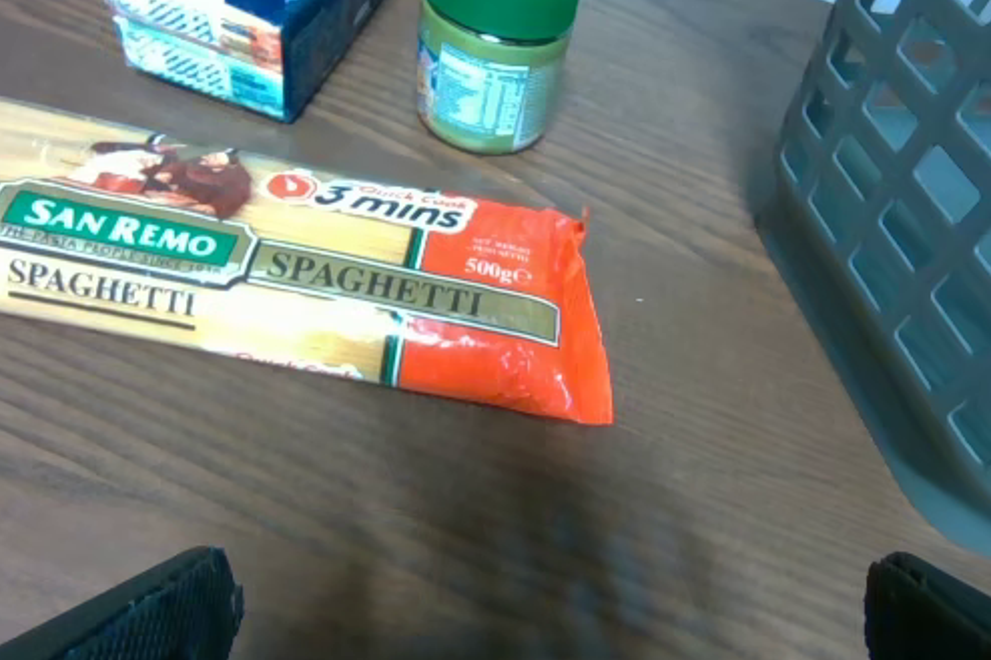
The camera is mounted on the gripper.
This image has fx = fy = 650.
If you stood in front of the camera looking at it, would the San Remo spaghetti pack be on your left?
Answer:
no
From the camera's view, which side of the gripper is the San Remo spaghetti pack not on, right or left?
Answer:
right
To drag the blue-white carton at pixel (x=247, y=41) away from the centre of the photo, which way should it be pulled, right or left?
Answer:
left
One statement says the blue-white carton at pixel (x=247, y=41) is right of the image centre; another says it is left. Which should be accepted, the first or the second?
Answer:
the second
